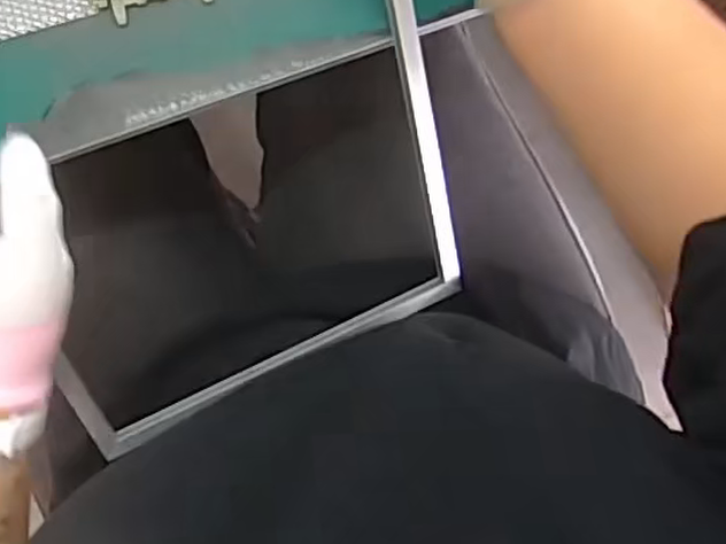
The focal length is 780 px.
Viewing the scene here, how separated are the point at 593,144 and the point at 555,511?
18.0 cm

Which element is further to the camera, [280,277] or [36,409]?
[280,277]

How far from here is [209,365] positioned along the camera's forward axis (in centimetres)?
53.9

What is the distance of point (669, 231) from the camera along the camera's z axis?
37.8 centimetres

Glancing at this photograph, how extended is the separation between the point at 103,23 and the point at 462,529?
32.2 cm

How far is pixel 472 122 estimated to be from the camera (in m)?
0.580

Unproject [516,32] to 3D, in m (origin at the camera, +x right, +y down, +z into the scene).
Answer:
(0.071, -0.117, 0.380)

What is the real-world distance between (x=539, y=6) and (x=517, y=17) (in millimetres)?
13

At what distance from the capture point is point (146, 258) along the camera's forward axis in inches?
21.67

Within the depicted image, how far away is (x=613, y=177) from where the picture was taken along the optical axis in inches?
15.27

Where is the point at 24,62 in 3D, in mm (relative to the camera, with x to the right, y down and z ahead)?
(-195, -121, 411)

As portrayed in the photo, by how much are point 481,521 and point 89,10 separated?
0.333 m

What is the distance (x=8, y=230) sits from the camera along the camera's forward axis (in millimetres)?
331

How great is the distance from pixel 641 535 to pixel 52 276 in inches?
9.97

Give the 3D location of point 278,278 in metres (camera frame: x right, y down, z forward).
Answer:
(-0.066, 0.003, 0.586)

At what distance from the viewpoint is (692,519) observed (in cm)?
27.7

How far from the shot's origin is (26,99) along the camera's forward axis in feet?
1.356

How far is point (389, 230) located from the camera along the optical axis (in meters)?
0.586

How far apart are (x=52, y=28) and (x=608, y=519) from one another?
0.363 metres
